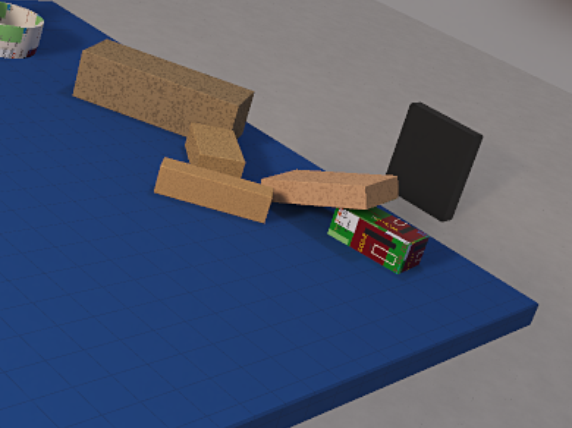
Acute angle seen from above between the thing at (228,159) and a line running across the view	78 deg
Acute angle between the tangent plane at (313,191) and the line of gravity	1 deg
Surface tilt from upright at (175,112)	0 deg
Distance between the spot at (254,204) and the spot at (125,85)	0.274 metres
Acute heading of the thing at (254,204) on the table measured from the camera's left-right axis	3 deg
